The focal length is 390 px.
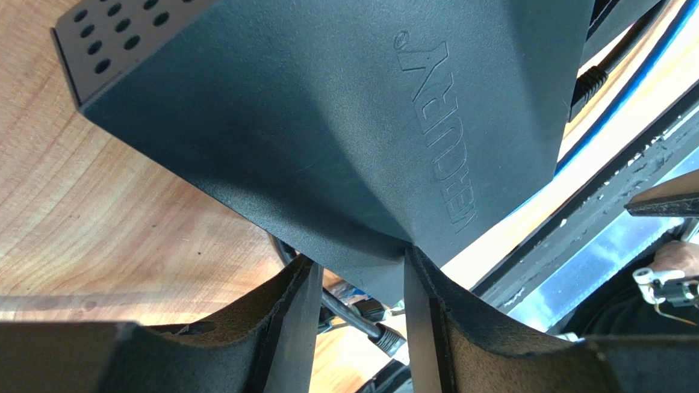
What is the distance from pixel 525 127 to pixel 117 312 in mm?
148

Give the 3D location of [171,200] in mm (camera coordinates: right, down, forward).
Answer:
(-50, 1, 112)

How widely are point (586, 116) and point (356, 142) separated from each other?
182 millimetres

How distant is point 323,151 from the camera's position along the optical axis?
8.9 centimetres

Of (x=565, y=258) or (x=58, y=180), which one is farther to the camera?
(x=565, y=258)

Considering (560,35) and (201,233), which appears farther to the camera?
(201,233)

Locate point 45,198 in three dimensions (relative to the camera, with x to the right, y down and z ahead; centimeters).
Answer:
(-7.1, 0.1, 9.3)

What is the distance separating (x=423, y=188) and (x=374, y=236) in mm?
22

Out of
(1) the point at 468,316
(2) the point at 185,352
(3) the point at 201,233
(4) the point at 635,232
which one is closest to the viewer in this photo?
(2) the point at 185,352

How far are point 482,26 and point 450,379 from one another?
0.07 meters

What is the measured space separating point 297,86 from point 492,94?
0.06m

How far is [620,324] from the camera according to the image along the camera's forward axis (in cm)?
78.5

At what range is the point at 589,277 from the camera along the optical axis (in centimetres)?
58.3

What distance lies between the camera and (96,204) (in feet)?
0.33

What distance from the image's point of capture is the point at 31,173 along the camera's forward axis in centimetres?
8.8

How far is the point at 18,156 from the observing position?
0.278 feet

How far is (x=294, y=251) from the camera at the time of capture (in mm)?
153

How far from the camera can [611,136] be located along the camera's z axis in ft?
0.84

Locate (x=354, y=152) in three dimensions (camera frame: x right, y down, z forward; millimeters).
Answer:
(1, -10, 94)

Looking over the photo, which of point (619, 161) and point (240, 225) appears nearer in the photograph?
point (240, 225)

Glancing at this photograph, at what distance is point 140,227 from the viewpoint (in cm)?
11.3

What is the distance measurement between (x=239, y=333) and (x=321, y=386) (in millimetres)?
255

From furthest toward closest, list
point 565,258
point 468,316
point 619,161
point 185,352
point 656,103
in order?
point 565,258 > point 619,161 > point 656,103 > point 468,316 > point 185,352
